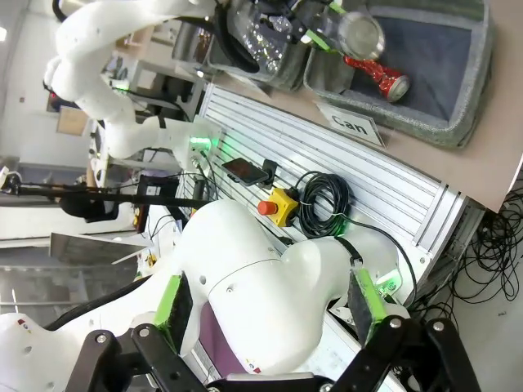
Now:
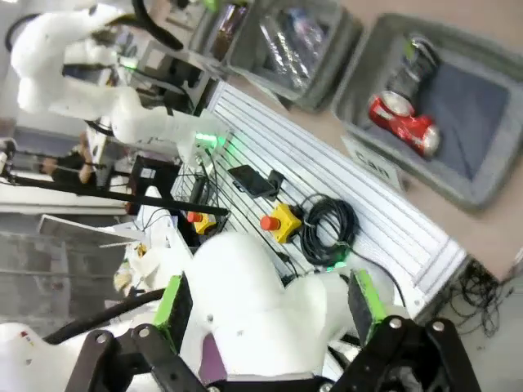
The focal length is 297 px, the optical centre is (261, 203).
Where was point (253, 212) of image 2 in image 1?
[252, 204]
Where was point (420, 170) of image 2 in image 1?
[393, 115]
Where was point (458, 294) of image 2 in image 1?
[472, 261]
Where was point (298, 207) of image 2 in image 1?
[293, 189]
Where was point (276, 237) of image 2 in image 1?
[275, 221]
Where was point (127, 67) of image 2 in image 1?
[119, 89]
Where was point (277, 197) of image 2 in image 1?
[273, 184]
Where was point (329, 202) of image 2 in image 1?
[322, 178]
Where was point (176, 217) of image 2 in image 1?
[180, 221]
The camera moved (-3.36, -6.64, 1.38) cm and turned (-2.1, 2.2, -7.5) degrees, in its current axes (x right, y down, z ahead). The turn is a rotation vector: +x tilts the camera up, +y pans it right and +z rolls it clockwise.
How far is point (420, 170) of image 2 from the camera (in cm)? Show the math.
Same point in image 1: (393, 115)
Lens distortion: too large to triangulate
Estimated depth ≈ 35.1 cm
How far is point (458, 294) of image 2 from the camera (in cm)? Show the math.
Same point in image 1: (472, 261)
Lens distortion: too large to triangulate
Estimated depth ≈ 104.6 cm
